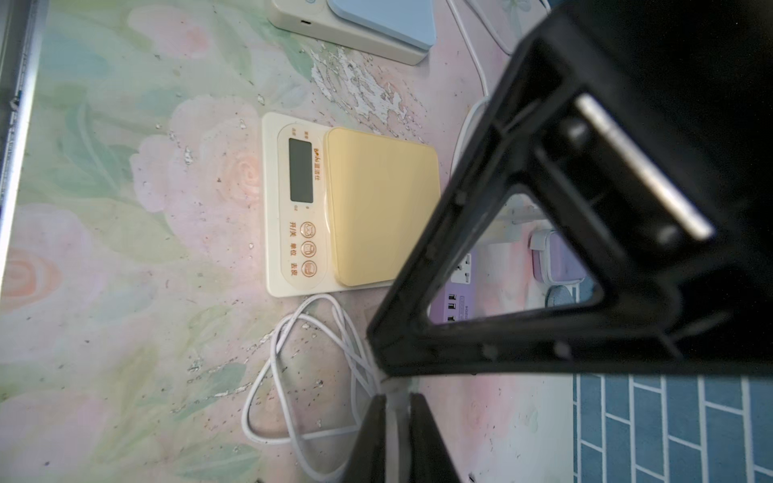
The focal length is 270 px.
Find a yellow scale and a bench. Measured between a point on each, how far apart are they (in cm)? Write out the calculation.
Yellow scale: pixel (377, 204), depth ≈ 25.7 cm
Bench: pixel (104, 250), depth ≈ 17.0 cm
Gap in the image plane ≈ 17.2 cm
Depth gap = 25.7 − 17.0 = 8.7 cm
Straight-line distance = √(gap in the image plane² + depth gap²) = √(17.2² + 8.7²) = 19.3 cm
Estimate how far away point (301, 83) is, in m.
0.251
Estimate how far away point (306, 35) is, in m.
0.252
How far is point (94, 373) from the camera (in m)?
0.165
